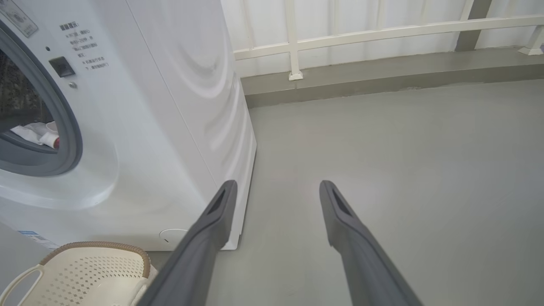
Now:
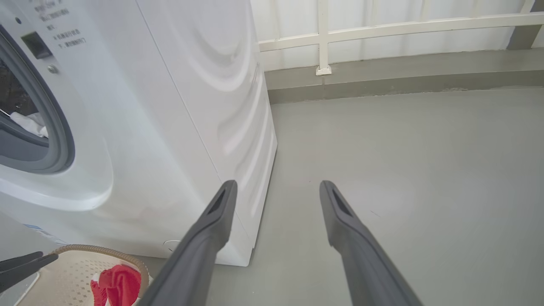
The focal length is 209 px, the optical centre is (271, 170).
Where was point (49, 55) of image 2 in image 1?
[72, 74]
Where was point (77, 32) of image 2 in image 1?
[102, 59]
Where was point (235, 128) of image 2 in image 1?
[219, 129]
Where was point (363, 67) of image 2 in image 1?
[331, 71]
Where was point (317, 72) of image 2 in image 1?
[289, 77]
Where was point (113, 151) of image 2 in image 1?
[121, 149]
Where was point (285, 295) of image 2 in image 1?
[270, 270]
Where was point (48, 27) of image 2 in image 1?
[79, 55]
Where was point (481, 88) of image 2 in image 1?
[432, 86]
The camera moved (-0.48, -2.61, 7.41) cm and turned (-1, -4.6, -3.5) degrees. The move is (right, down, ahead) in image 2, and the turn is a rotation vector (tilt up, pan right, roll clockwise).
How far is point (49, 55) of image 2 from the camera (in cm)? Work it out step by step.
Match in image 1: (72, 74)
Lens distortion: too large to triangulate
Depth by eye ~ 18.8 cm
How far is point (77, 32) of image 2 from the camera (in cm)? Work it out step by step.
Match in image 1: (102, 59)
Lens distortion: too large to triangulate
Depth by eye ~ 15.3 cm
